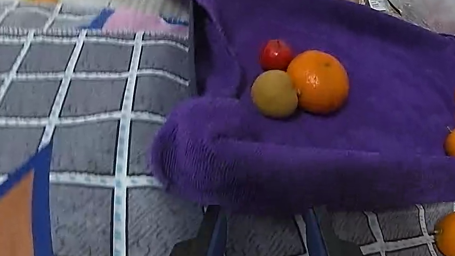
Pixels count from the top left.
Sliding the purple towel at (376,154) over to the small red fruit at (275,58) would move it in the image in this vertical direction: up.
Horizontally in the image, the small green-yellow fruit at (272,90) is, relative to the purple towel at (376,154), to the left.
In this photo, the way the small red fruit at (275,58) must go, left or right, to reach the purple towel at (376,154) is right.
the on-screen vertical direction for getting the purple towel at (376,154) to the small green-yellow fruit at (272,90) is up
